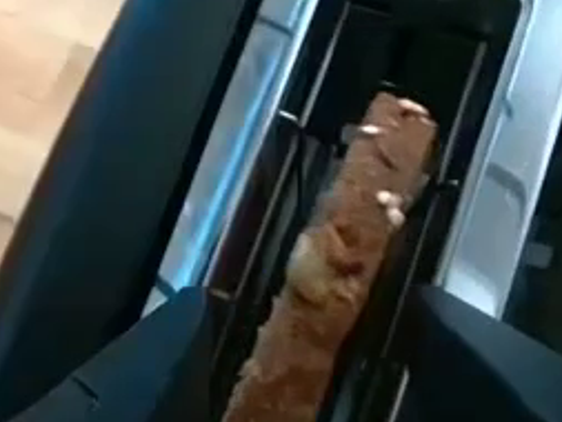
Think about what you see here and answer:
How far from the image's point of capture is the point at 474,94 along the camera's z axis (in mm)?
116

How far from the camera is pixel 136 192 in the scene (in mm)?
107

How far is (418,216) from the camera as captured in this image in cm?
11.3

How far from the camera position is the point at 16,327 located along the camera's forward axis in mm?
104

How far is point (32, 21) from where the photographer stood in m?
0.293

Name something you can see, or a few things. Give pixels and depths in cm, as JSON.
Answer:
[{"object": "brown toast", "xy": [318, 329], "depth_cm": 10.6}]

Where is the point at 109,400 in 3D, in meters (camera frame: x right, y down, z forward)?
(-0.017, 0.019, 0.070)

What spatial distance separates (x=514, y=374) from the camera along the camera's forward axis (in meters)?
0.078

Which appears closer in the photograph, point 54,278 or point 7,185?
point 54,278

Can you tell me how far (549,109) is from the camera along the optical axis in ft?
0.362

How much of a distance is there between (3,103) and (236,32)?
0.672 feet

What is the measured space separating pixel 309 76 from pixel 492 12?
0.031 m

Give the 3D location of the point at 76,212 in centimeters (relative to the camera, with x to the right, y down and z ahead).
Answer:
(-3.0, 0.0, 10.7)

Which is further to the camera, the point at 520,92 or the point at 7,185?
the point at 7,185

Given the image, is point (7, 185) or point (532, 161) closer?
point (532, 161)

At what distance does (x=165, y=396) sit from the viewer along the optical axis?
72 mm

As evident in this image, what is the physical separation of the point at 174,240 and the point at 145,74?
26mm

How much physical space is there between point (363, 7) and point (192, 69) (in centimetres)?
3.2
